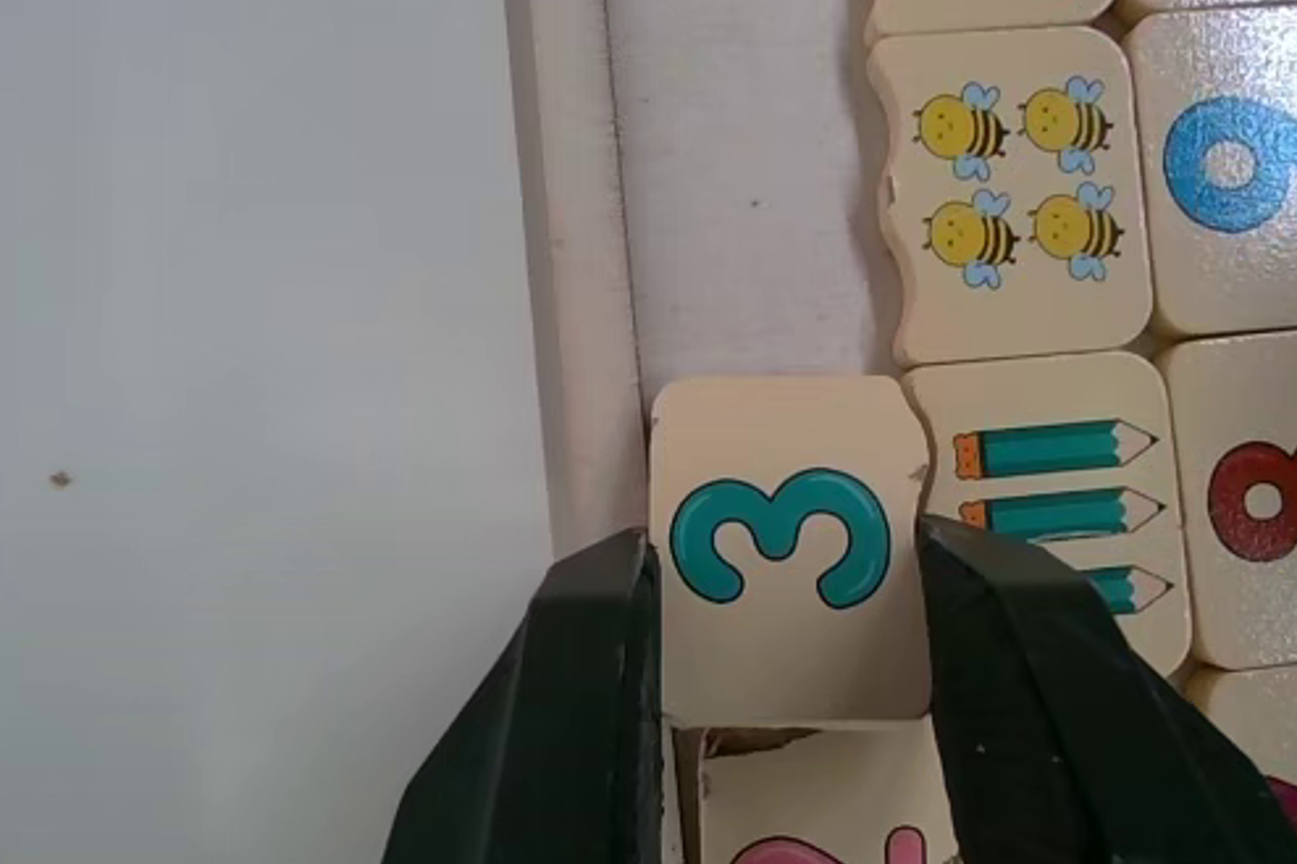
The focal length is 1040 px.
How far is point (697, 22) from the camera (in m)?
0.113
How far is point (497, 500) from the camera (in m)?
0.112
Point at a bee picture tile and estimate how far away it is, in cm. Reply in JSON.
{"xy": [1009, 200], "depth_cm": 11.0}
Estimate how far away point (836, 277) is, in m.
0.112
